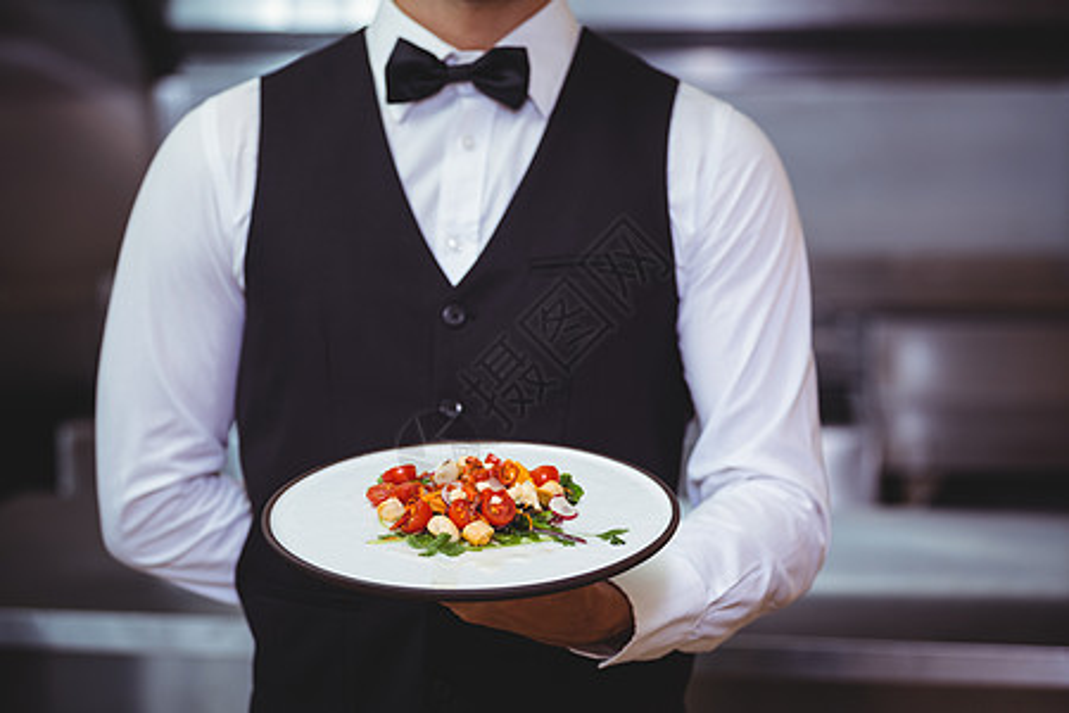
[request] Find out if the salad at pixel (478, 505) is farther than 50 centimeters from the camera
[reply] Yes.
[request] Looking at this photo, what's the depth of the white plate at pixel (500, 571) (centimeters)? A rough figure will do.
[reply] 102
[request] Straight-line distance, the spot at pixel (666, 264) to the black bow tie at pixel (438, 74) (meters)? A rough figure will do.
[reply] 0.25
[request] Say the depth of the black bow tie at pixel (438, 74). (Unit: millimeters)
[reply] 1341
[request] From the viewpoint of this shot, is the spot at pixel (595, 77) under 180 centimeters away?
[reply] Yes.
